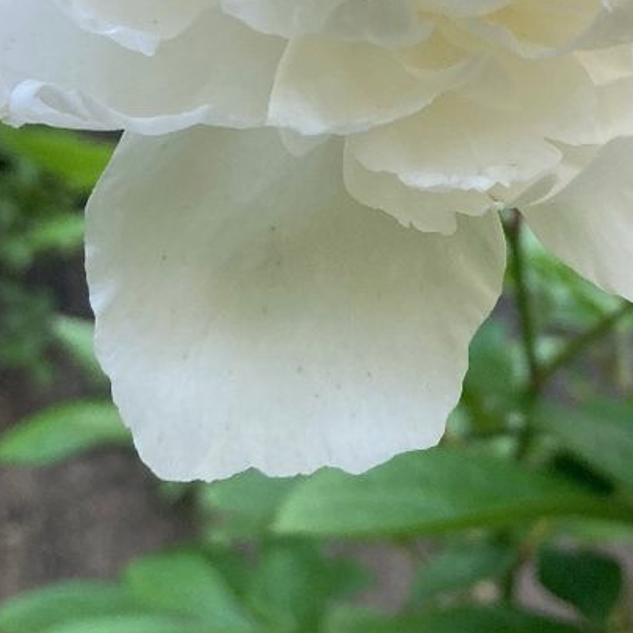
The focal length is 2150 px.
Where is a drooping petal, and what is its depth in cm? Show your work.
Pixel: (273, 309)
Edges: (88, 248), (464, 365)
Apparent size = sqrt((464 - 88)^2 + (365 - 248)^2) = 394 px
Physical size: about 4.7 cm
Distance from the camera = focal length * physical size / apparent size = 2150 * 4.7 / 394 = 25.6 cm
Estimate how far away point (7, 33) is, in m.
0.252
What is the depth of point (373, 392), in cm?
24.9
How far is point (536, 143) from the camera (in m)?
0.250
